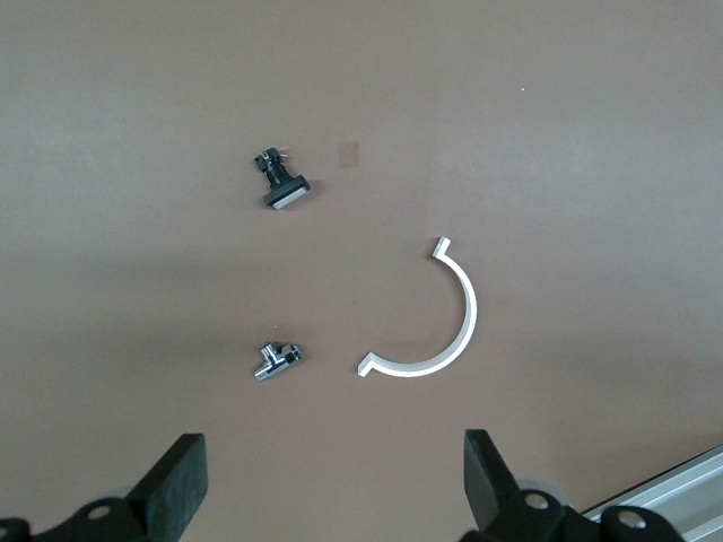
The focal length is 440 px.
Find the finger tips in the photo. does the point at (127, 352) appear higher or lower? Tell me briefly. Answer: In the photo, the point at (127, 352) appears higher than the finger tips.
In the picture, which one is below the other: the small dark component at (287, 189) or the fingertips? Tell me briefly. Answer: The fingertips appear below the small dark component at (287, 189) in the picture.
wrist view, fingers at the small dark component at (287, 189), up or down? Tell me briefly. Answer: Up, as the camera sees it.
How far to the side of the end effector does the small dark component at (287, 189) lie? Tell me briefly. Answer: Something like 7.5 cm left.
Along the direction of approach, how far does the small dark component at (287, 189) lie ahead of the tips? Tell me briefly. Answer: I'd say 32.8 cm.
